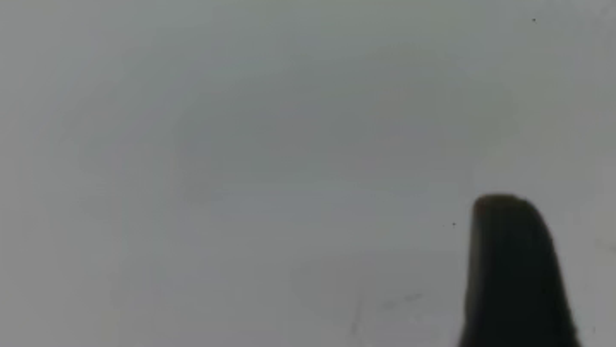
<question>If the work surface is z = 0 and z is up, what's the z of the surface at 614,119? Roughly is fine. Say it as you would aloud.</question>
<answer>Zero centimetres</answer>
